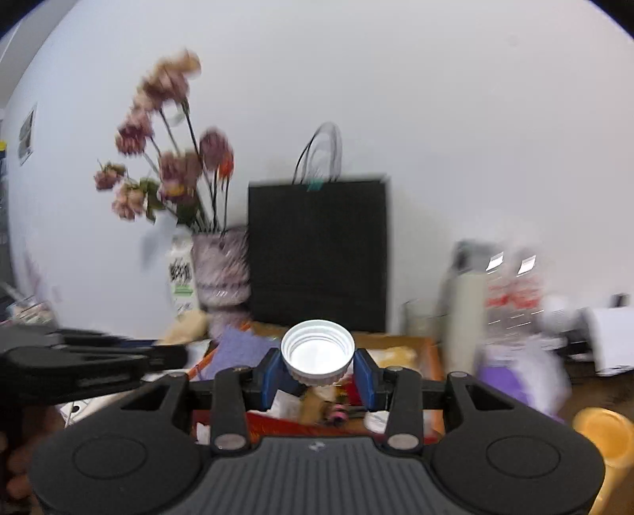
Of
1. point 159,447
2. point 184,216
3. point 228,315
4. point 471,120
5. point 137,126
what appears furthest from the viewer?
point 228,315

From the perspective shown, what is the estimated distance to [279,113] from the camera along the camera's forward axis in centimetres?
53.2

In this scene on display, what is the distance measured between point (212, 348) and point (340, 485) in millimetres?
597

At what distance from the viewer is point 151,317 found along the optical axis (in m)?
0.838

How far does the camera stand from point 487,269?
385mm

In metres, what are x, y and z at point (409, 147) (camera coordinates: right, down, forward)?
(0.167, -0.252, 0.482)

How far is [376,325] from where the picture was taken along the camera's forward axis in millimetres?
483

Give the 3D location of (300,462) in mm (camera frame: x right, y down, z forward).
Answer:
(-4, 34, 50)

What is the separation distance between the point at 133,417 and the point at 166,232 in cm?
78.0

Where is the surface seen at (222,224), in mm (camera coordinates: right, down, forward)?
(-181, -113, 526)

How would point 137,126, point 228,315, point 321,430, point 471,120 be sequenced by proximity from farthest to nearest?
point 228,315
point 471,120
point 137,126
point 321,430

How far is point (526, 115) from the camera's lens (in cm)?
38.1

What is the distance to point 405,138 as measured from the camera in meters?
0.479

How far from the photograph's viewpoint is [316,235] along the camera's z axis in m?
0.483

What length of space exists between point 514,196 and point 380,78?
0.336 meters

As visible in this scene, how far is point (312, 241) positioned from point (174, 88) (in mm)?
328

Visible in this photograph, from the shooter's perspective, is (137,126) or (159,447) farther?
(137,126)

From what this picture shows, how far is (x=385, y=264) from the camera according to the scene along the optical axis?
452 mm

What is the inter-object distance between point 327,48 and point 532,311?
25.77 inches

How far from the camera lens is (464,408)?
2.64 inches

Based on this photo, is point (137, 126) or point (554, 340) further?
point (554, 340)

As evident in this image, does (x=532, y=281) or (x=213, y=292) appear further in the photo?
(x=213, y=292)

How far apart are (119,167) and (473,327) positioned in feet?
2.475
